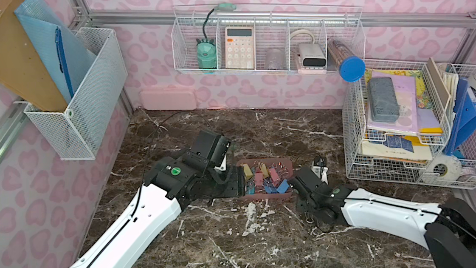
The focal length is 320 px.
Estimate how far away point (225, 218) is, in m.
0.950
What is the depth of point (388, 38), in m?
1.041
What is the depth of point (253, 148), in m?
1.116
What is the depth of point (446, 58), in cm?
109.4
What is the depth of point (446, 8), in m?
0.965
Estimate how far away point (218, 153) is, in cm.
58.9
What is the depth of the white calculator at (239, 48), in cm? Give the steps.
Actual span ≈ 12.9 cm
Edge pixels: (239, 26), (239, 69)
Span in the image = 69 − 26 = 43 px
Depth = focal length × actual span ÷ span in the image = 320 × 12.9 ÷ 43 = 96.0 cm
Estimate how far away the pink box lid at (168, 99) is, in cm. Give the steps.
Actual span ≈ 22.6 cm
Edge pixels: (139, 99), (197, 99)
Span in the image = 197 − 139 = 58 px
Depth = focal length × actual span ÷ span in the image = 320 × 22.6 ÷ 58 = 124.7 cm
